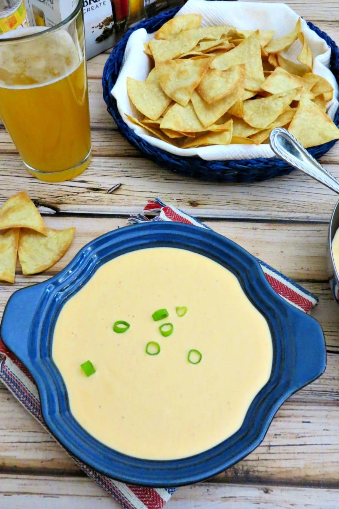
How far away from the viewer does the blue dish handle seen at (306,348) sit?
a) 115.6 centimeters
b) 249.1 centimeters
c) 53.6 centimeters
c
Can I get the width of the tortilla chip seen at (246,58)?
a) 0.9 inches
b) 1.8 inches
b
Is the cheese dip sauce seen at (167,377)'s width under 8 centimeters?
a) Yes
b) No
b
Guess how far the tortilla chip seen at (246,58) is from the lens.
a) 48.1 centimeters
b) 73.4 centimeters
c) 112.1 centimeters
b
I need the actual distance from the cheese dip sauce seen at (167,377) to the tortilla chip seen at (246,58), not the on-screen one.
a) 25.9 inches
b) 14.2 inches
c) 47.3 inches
b
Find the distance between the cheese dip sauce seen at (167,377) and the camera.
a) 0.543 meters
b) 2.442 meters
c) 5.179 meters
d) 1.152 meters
a
